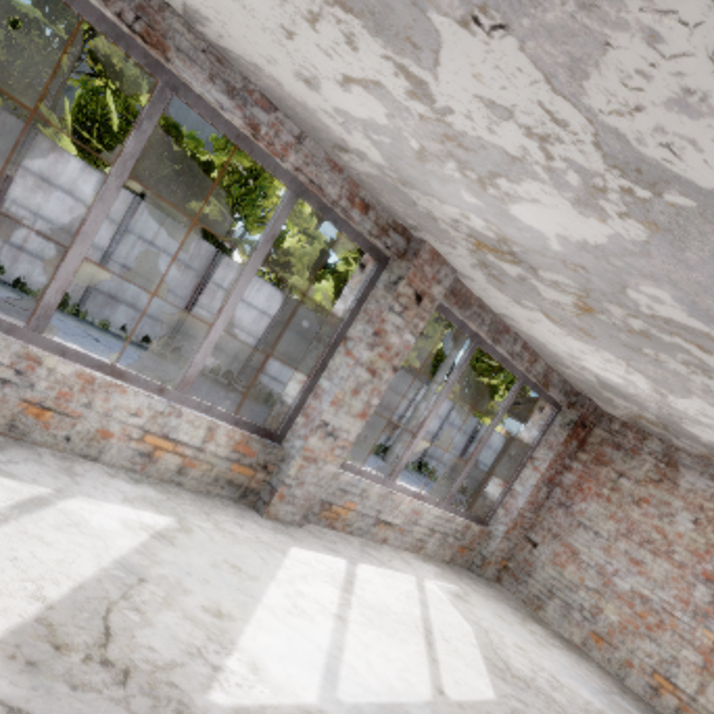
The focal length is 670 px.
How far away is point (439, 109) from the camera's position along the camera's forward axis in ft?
12.3

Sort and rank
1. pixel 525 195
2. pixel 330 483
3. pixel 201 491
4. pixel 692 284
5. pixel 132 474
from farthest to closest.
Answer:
pixel 330 483, pixel 201 491, pixel 132 474, pixel 525 195, pixel 692 284

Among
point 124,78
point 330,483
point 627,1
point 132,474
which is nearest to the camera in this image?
point 627,1

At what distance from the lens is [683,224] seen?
3.19 metres

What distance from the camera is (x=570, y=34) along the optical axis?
8.14ft

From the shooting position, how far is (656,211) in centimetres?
324

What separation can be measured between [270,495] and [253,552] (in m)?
1.17

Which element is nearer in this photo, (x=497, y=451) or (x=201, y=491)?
(x=201, y=491)

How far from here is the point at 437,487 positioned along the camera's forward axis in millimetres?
30223

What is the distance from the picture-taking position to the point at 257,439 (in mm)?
6600

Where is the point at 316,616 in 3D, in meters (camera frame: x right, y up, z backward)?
(-0.31, -2.04, -4.97)

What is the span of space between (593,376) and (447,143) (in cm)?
486

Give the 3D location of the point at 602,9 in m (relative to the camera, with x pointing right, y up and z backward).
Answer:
(0.78, 1.07, -2.27)

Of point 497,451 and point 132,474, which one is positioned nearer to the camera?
point 132,474

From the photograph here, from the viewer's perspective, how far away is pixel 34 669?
2811 mm

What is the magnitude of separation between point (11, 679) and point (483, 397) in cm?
3614

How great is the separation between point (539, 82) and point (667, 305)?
2046mm

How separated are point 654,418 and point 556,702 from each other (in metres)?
3.86

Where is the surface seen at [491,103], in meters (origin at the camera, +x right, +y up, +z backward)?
(0.64, 1.15, -3.31)

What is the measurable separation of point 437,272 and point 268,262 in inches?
963

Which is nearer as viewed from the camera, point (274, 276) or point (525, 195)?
point (525, 195)

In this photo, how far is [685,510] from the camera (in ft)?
29.0

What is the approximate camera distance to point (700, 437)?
24.9 ft
